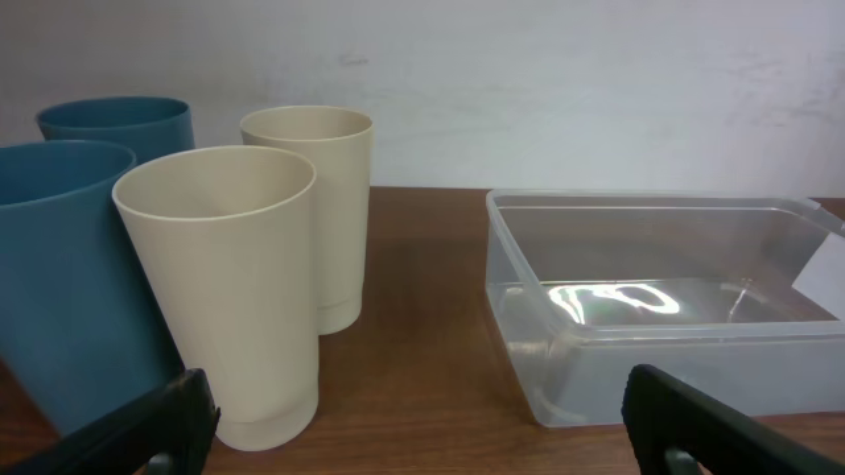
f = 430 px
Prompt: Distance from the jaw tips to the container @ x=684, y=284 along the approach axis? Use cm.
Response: 31.0 cm.

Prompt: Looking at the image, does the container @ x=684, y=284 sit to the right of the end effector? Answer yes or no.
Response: yes

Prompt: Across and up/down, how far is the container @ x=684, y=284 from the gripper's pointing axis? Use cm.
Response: Right: 27.4 cm, down: 16.8 cm.

